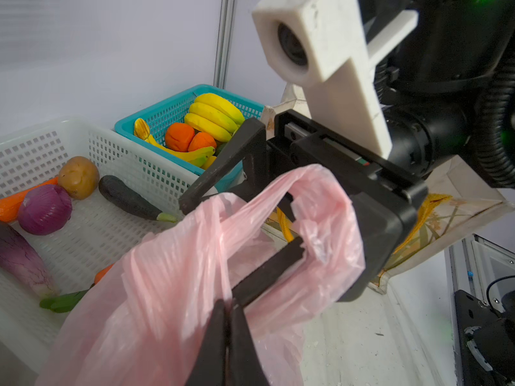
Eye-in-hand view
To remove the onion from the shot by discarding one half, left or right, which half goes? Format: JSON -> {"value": "left"}
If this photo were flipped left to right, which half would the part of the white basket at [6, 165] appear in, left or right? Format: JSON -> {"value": "right"}
